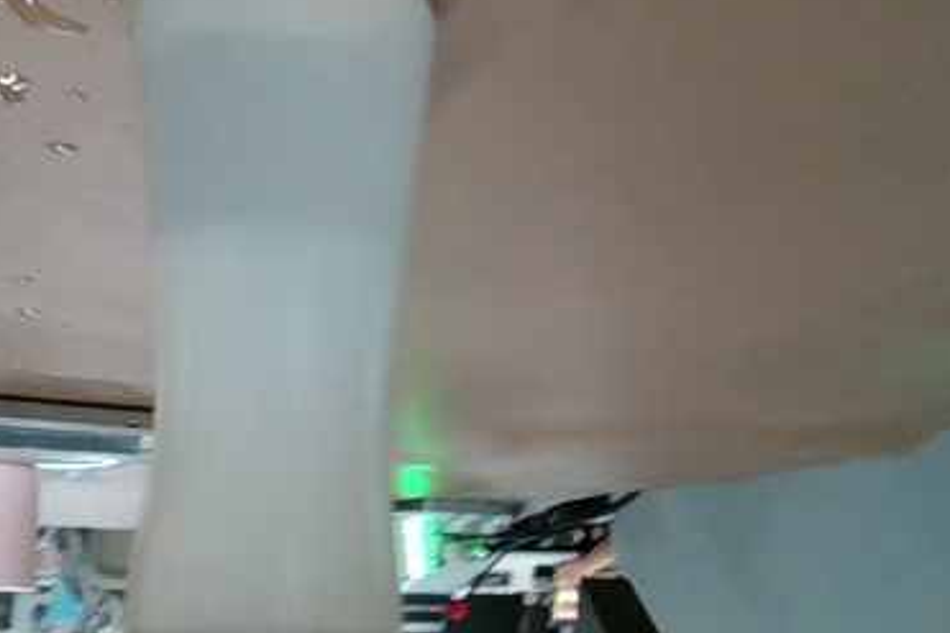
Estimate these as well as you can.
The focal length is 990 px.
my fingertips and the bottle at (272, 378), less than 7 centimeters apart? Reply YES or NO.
YES
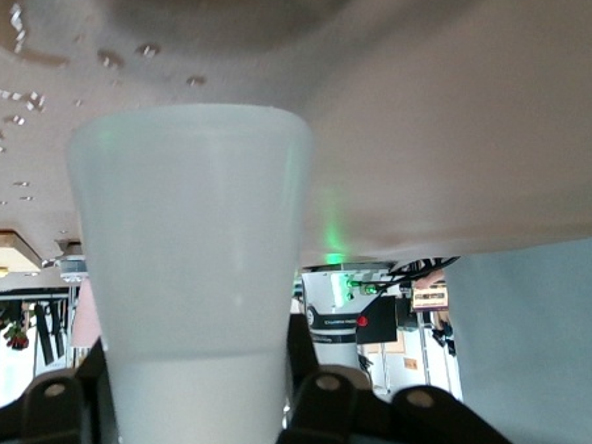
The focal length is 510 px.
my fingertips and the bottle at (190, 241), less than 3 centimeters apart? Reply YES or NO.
NO
